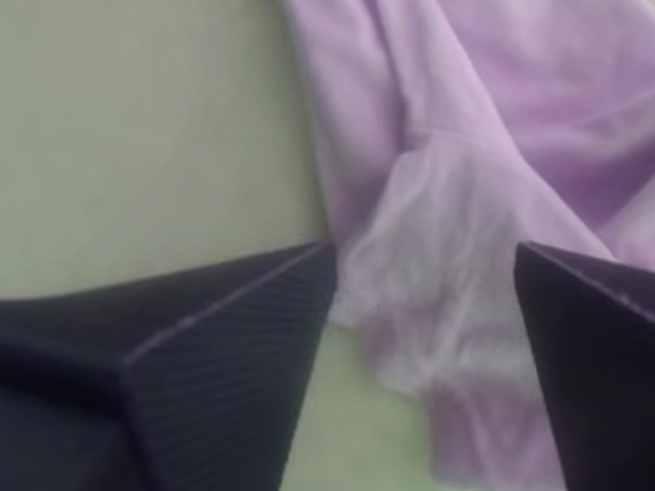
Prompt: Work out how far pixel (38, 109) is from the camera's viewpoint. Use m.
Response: Approximately 0.271 meters.

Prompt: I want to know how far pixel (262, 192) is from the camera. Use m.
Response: 0.233 meters or so.

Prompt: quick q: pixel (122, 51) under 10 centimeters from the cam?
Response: no

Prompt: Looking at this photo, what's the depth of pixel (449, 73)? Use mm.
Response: About 180 millimeters from the camera.

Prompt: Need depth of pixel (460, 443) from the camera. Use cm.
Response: Roughly 19.5 centimeters.

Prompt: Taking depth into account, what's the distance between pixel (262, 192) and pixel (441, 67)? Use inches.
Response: Around 3.7 inches.

